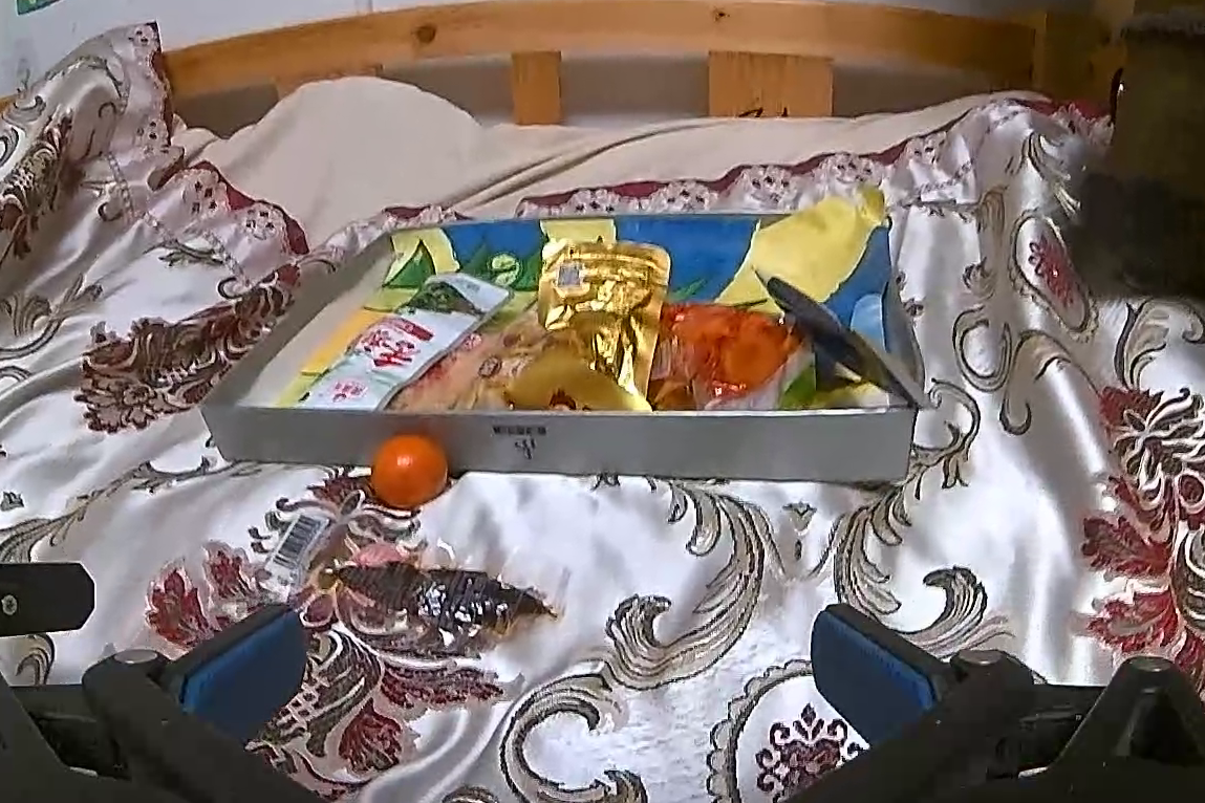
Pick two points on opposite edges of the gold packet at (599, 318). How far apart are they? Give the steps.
Real span ≈ 5.7 cm
Endpoints: (539, 309), (658, 328)
Span in pixels = sqrt((658 - 539)^2 + (328 - 309)^2) = 121 px
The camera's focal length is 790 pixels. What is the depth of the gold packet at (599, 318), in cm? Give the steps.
Distance from the camera = focal length * real span / span in pixels = 790 * 5.7 / 121 = 37.2 cm
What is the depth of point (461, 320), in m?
0.442
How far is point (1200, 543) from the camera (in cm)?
23.5
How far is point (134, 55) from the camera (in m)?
0.673
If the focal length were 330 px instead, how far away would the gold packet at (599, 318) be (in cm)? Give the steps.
Distance from the camera = focal length * real span / span in pixels = 330 * 5.7 / 121 = 15.5 cm
